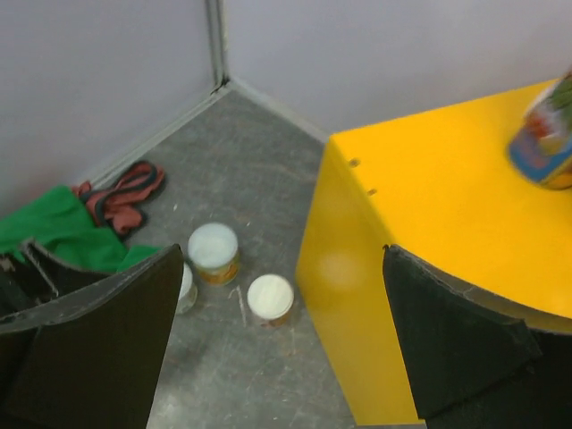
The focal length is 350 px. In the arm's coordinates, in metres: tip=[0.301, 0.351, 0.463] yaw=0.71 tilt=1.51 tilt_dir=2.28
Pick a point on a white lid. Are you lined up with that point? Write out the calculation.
White lid: at (271, 294)
Going straight down, the gripper lands at: (265, 401)
Gap right in the image ≈ 0.004 m
Gap up in the image ≈ 0.131 m
Image right, in the arm's axes = (cos(yaw), sin(yaw)) = (cos(0.71), sin(0.71)) = (0.758, 0.652)
Image up, in the arm's axes = (-sin(yaw), cos(yaw)) = (-0.652, 0.758)
Move = gap right · image right + gap up · image up = 0.004 · (0.758, 0.652) + 0.131 · (-0.652, 0.758) = (-0.082, 0.102) m
Goal = tip + move = (0.301, 0.351) + (-0.082, 0.102) = (0.219, 0.453) m
Distance to move = √((-0.082)² + 0.102²) = 0.131 m
Lined up (within 0.02 m)? 0.131 ≥ 0.02, so no
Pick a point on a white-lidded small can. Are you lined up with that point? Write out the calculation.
White-lidded small can: at (188, 294)
Going straight down, the gripper lands at: (265, 401)
Gap right in the image ≈ -0.120 m
Gap up in the image ≈ 0.133 m
Image right, in the arm's axes = (cos(yaw), sin(yaw)) = (cos(0.71), sin(0.71)) = (0.758, 0.652)
Image up, in the arm's axes = (-sin(yaw), cos(yaw)) = (-0.652, 0.758)
Move = gap right · image right + gap up · image up = -0.120 · (0.758, 0.652) + 0.133 · (-0.652, 0.758) = (-0.178, 0.023) m
Goal = tip + move = (0.301, 0.351) + (-0.178, 0.023) = (0.123, 0.374) m
Distance to move = √((-0.178)² + 0.023²) = 0.179 m
Lined up (within 0.02 m)? 0.179 ≥ 0.02, so no
